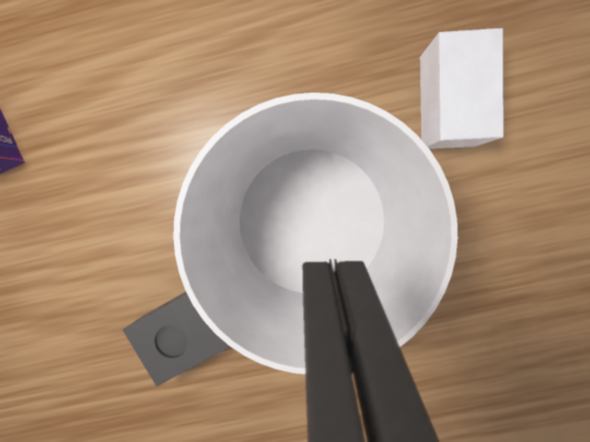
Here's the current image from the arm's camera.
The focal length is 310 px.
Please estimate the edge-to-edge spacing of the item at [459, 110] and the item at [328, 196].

0.043 m

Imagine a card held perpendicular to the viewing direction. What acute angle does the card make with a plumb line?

86°

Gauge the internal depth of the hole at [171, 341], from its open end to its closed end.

0.004 m

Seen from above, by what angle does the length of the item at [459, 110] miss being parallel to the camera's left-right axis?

88°

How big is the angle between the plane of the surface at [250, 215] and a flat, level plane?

0°

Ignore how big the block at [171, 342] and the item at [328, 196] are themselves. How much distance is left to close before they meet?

0.034 m

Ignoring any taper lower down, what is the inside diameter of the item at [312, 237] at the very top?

0.130 m

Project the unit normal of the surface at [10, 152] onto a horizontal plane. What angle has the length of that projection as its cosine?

0°

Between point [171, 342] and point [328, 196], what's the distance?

0.172 m

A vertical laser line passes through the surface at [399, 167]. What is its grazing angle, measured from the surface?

2°

